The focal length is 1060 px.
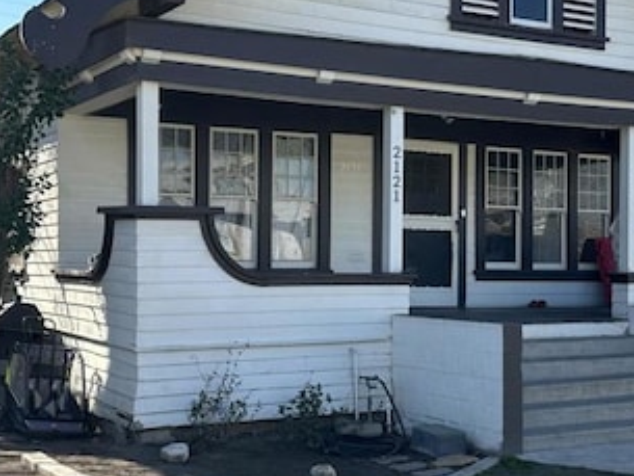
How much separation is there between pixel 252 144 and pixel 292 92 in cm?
193

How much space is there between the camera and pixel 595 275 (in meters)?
14.3

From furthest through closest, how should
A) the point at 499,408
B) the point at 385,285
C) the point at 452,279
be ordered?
1. the point at 452,279
2. the point at 385,285
3. the point at 499,408

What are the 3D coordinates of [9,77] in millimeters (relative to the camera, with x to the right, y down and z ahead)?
(-2786, -1448, 9737)

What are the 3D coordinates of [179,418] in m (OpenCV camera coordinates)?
(-1.23, 1.62, 9.48)

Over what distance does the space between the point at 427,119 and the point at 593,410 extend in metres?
4.73

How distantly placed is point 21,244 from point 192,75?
2166 mm

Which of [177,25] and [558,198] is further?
[558,198]

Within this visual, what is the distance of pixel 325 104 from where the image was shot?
11.6m

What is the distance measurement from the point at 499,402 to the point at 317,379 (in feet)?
6.50

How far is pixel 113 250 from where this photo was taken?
386 inches

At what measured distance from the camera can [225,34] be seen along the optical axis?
986 centimetres

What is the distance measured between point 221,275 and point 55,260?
9.85 feet

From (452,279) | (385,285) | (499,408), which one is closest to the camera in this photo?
(499,408)

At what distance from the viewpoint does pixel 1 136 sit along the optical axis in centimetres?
972

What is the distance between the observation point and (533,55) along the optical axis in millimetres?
11785

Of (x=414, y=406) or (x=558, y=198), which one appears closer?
(x=414, y=406)

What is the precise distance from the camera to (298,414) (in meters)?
9.99

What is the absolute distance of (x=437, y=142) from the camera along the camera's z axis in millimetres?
13345

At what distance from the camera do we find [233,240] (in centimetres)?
1195

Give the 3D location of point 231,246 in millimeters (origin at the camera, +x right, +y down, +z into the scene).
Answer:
(-955, 95, 11936)

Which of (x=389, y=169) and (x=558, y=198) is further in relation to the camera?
(x=558, y=198)

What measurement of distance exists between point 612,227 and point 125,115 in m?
6.77
